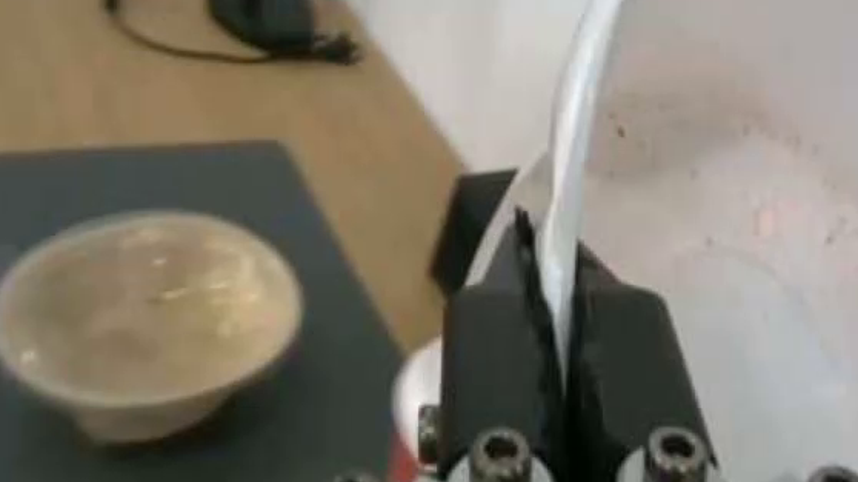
- What distance is the bowl at column 133, row 321 from the camera at (cm)?
- 57.8 centimeters
- What's the bowl at column 133, row 321's width (cm)?
- 19.8 centimeters
